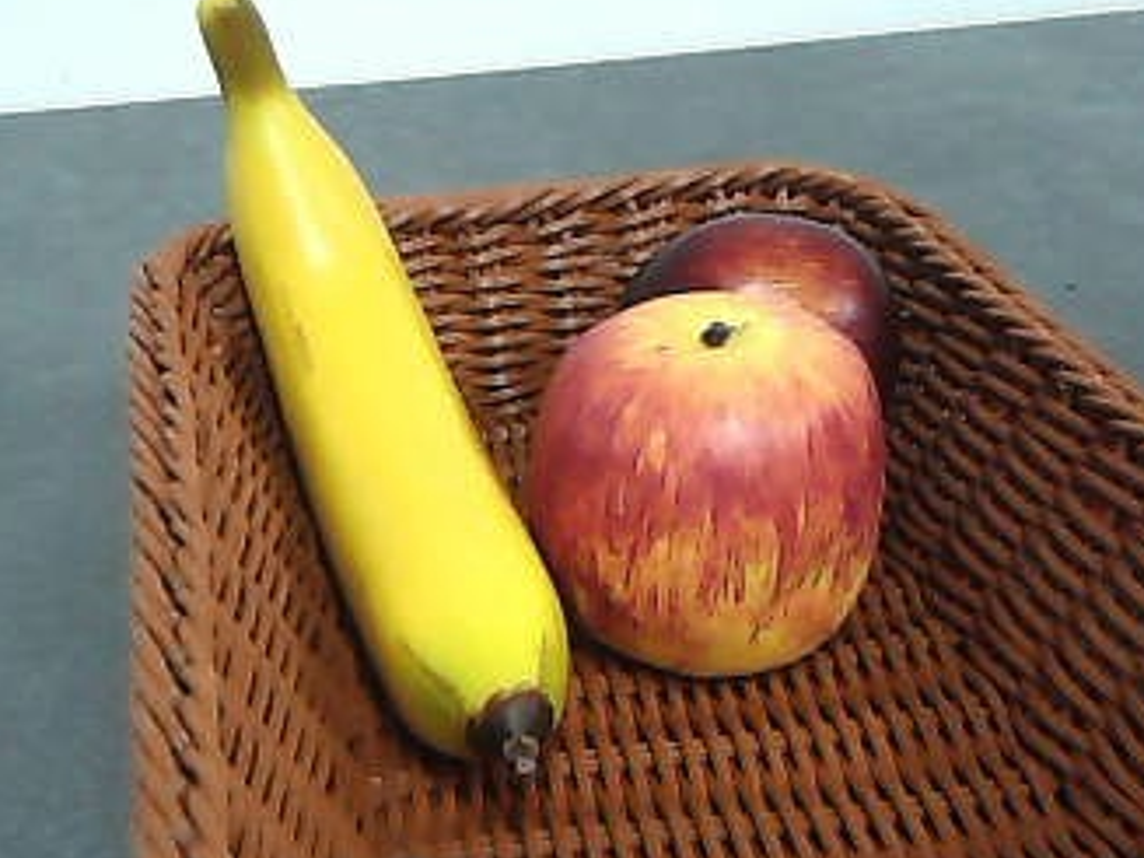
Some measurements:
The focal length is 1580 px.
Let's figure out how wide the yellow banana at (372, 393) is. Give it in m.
Approx. 0.039 meters.
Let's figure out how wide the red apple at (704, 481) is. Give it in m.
Approx. 0.070 meters.
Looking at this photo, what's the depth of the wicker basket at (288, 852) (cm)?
Approx. 25.0 centimeters.
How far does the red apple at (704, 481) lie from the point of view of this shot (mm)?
Approx. 291 millimeters.
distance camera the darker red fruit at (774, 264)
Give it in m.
Approx. 0.351 meters.
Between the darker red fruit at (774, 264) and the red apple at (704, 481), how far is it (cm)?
Approx. 8.3 centimeters.
